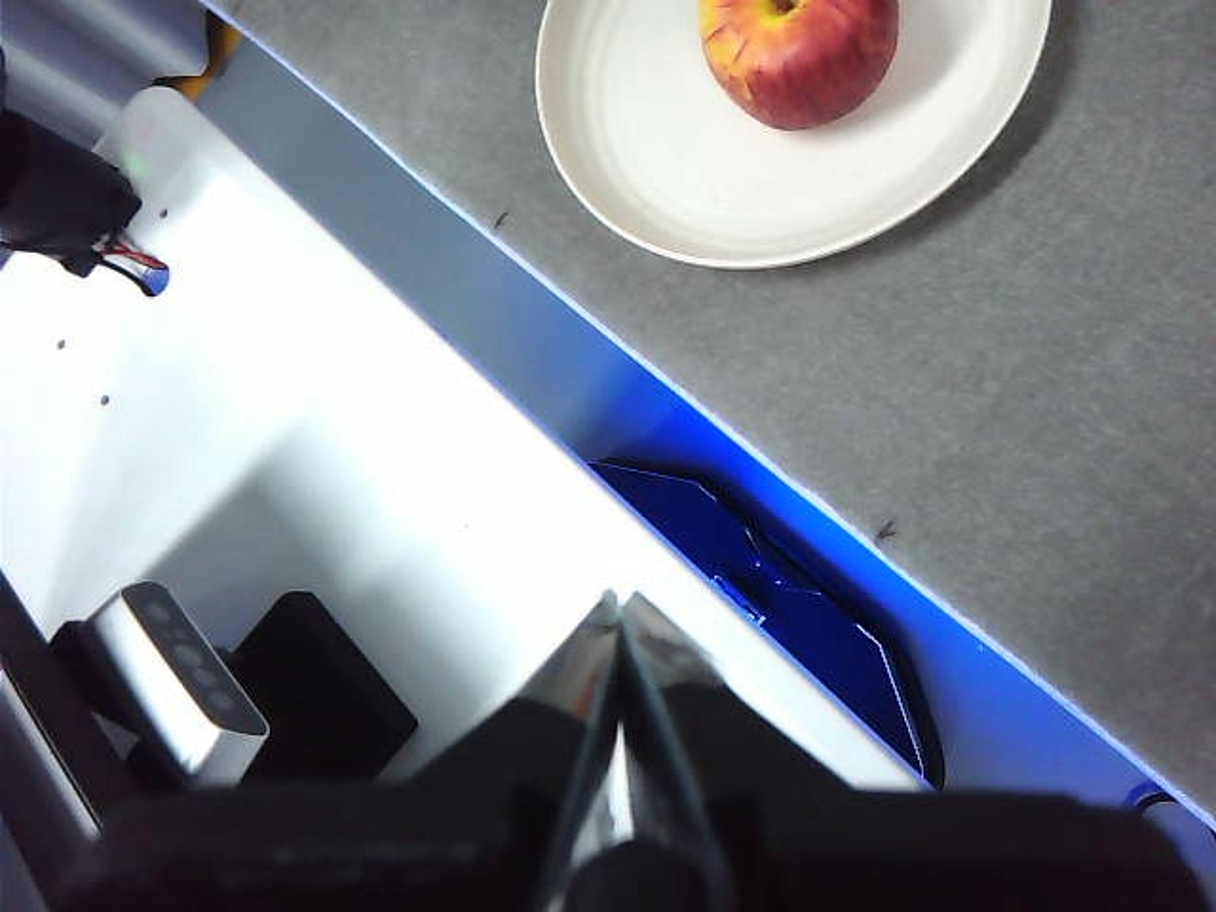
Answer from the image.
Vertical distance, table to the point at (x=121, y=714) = 10.1 cm
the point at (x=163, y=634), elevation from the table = 9.2 cm
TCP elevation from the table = 20.0 cm
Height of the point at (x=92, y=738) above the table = 11.8 cm
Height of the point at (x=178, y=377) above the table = 0.0 cm
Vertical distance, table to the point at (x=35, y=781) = 13.1 cm
